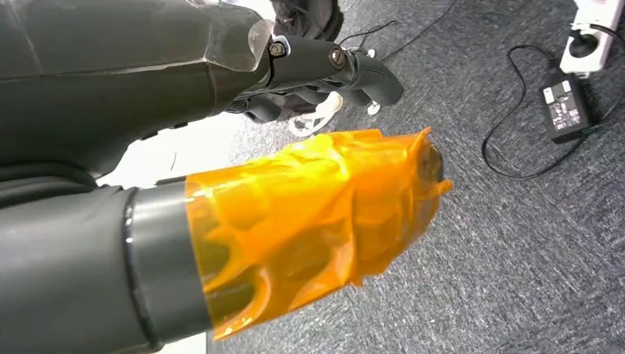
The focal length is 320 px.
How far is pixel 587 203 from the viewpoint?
45.4 centimetres

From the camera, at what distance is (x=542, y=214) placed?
1.623 ft

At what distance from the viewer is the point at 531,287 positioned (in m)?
0.48

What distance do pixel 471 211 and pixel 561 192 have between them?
0.469ft

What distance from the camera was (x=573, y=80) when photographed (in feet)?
1.62

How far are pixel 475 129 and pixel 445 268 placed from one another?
277 millimetres

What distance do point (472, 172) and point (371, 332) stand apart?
390mm

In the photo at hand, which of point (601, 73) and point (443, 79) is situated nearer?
point (601, 73)

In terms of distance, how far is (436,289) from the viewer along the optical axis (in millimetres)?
595

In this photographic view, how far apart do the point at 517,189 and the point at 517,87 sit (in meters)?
0.20

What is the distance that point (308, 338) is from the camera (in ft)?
2.65

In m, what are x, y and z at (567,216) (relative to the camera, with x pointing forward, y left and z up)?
(0.468, -0.379, -0.062)

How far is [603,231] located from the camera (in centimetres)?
43.2

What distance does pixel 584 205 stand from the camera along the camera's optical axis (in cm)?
45.6

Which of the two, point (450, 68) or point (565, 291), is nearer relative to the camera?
point (565, 291)

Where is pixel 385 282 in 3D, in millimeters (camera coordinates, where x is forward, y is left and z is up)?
(692, -158, -234)

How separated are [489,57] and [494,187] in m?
0.28

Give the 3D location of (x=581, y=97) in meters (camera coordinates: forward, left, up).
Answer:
(0.479, -0.409, 0.117)

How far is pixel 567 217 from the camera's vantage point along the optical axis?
46.8cm

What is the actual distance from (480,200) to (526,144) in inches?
4.79

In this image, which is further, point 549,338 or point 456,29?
point 456,29
